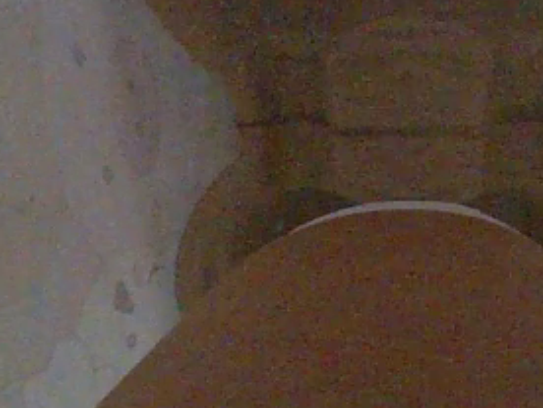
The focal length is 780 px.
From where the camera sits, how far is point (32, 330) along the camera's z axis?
24.0cm

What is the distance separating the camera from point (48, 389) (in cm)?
24.7

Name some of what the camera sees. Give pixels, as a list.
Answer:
- carrier [406,42]

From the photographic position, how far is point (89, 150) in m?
0.214

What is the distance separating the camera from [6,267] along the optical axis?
23.3 cm
